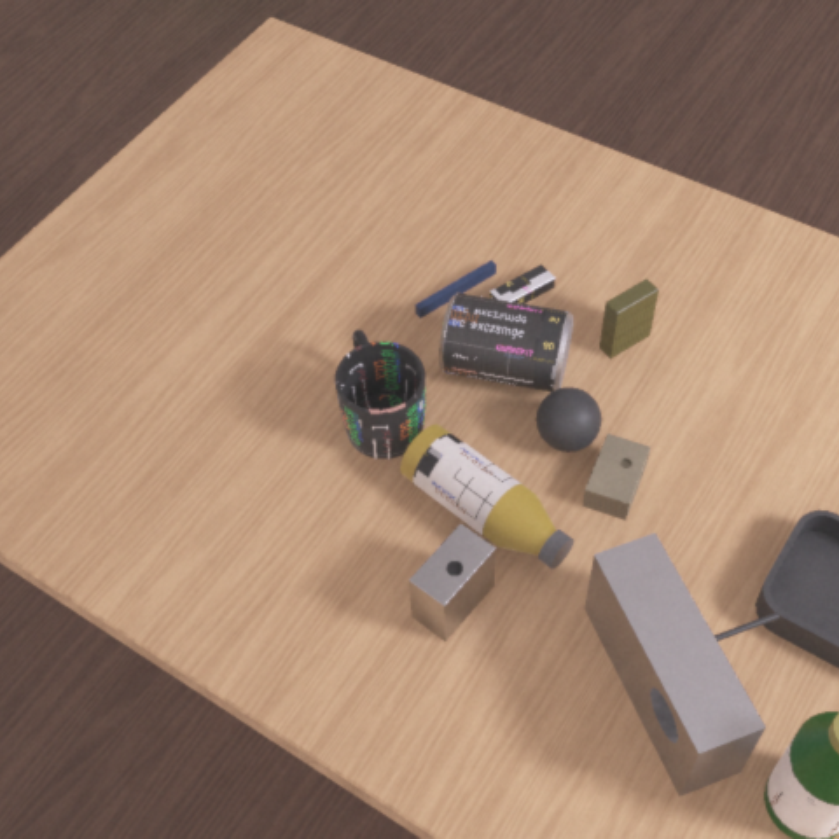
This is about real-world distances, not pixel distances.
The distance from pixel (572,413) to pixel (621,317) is 11.4 cm.
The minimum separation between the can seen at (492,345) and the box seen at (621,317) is 2.7 cm.
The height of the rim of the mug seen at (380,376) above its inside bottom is 7.0 cm.
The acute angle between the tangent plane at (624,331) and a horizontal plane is 90 degrees.
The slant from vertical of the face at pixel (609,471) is 90 degrees.
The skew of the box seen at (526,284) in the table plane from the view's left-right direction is 33 degrees.
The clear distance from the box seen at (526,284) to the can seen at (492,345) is 2.7 cm.
